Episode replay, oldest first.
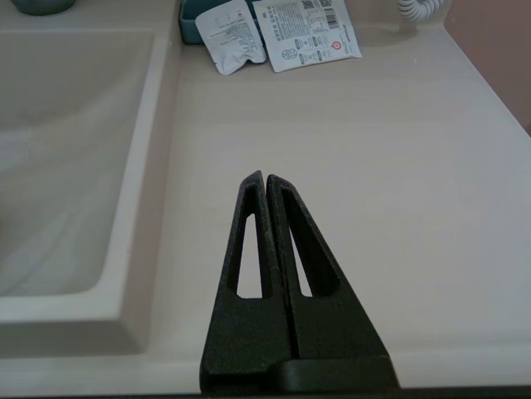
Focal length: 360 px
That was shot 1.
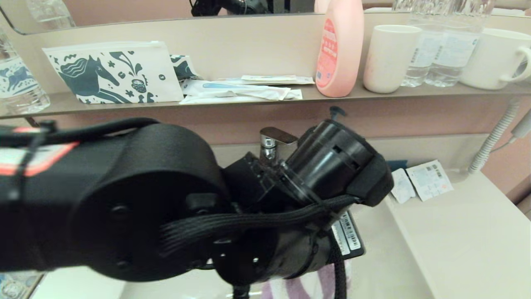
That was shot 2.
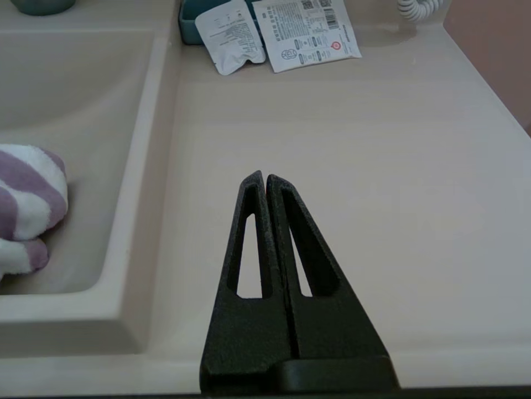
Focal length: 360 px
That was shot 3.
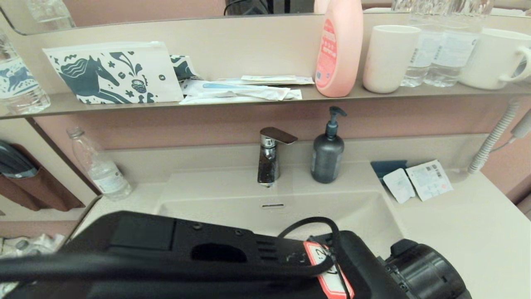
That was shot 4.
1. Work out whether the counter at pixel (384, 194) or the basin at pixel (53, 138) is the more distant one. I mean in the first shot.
the basin
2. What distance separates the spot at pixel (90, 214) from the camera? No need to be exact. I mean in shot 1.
around 13 in
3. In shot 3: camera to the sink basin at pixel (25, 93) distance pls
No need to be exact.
around 16 in
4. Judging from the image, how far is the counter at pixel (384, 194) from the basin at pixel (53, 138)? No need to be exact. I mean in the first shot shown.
around 15 in
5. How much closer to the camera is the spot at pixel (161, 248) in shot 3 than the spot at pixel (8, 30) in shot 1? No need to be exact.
3 in
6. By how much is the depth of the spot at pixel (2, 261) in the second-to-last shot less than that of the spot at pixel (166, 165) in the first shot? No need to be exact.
3 in
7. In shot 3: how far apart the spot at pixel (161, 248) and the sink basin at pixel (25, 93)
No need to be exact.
around 11 in
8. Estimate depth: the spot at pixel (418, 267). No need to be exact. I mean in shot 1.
around 11 in
